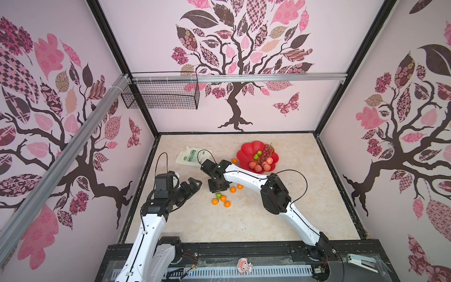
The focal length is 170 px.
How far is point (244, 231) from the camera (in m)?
0.822
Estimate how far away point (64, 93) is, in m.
0.581
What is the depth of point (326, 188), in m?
0.963
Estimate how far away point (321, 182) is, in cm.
98.6
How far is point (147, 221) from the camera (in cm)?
50.7
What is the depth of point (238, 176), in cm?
65.9
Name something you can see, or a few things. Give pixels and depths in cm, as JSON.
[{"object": "purple grape bunch", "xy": [268, 150], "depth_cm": 105.8}, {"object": "peach", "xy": [258, 168], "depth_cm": 100.2}, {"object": "peach", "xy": [269, 160], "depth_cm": 103.5}, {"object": "orange cluster", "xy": [215, 201], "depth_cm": 89.1}, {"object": "orange cluster bottom", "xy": [227, 203], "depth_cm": 88.4}, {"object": "black wire basket", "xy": [144, 90], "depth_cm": 95.5}]
